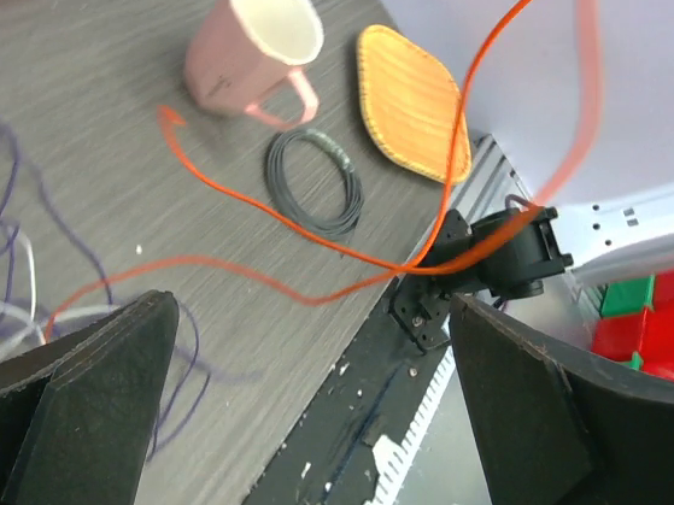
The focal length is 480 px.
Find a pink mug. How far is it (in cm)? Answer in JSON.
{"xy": [251, 41], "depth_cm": 33.4}
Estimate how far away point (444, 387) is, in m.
0.521
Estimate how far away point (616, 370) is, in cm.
8.2
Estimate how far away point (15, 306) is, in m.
0.294
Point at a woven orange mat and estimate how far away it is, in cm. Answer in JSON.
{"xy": [411, 101], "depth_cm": 63.1}
